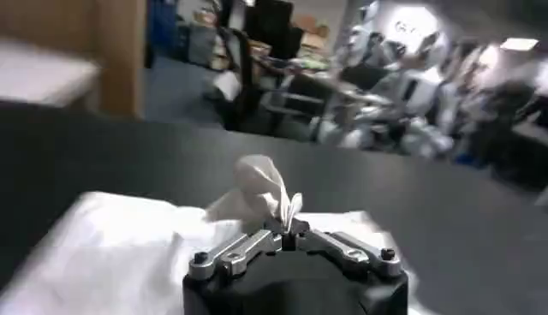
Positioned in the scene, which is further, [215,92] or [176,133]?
[215,92]

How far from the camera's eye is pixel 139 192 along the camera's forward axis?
0.364 meters

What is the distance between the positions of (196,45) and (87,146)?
5780 mm

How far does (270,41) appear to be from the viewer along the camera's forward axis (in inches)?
93.95

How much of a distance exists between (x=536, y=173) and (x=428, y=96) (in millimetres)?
2703

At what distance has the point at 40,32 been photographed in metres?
1.109

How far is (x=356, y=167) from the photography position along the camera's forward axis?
1.986ft

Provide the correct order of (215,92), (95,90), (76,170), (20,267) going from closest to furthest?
(20,267)
(76,170)
(95,90)
(215,92)

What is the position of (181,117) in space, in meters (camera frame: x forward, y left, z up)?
(3.045, 0.971, 0.431)

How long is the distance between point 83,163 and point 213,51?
564.2cm

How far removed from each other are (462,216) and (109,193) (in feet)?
1.892

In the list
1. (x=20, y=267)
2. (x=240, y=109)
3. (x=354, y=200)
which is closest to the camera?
(x=20, y=267)

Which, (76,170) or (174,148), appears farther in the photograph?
(174,148)

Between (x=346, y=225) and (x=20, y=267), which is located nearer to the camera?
(x=20, y=267)

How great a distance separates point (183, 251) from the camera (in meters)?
0.284

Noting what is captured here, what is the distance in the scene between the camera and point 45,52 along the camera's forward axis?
3.052 ft

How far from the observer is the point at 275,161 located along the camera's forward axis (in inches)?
21.28

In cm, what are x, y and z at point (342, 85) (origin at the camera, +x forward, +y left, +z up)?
(191.3, -47.5, 49.2)

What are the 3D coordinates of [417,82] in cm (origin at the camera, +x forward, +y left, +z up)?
(202.6, -104.9, 54.1)

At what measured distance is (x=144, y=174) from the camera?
0.405m

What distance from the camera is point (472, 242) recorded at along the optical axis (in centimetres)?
43.5

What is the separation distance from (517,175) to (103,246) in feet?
15.415

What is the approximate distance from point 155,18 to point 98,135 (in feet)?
20.501
